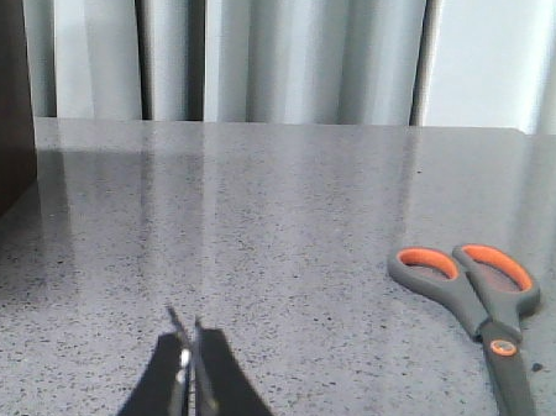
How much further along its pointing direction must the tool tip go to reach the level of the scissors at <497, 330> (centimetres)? In the pointing direction, the distance still to close between the jaws and the scissors at <497, 330> is 16.1cm.
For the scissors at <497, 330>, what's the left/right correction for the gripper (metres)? The side offset from the fingertips to the scissors at <497, 330> works out to 0.154m right.
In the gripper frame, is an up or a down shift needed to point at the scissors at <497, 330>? To aim directly at the scissors at <497, 330>, the end effector must shift, in its own frame, down.
